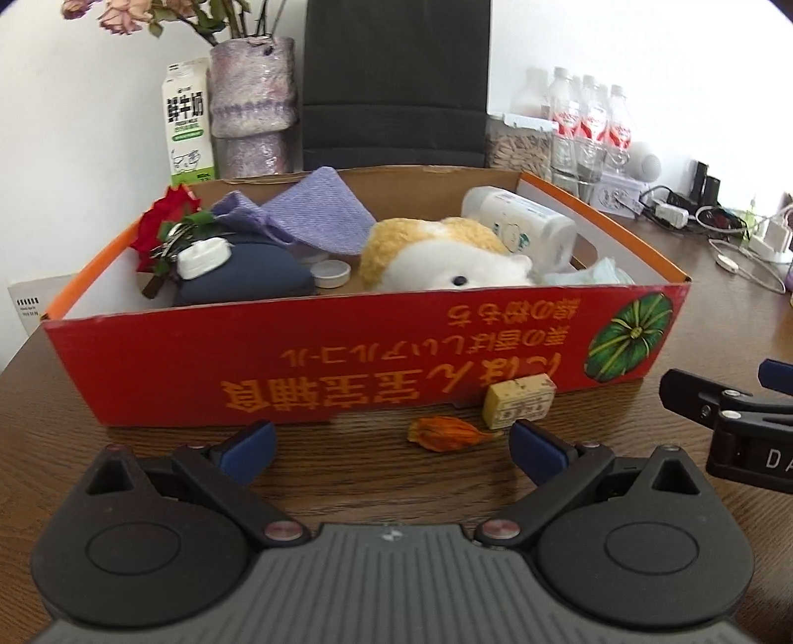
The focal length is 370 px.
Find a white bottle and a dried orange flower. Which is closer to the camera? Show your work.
White bottle: at (521, 223), depth ≈ 23.9 cm
Dried orange flower: at (449, 434), depth ≈ 15.3 cm
Compare the depths: 15.3 < 23.9
Answer: dried orange flower
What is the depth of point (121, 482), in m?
0.073
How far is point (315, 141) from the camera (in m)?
0.458
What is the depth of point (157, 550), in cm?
4.5
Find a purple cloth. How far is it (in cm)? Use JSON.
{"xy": [317, 208], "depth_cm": 29.5}
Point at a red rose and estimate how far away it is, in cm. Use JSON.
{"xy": [164, 223], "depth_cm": 17.7}
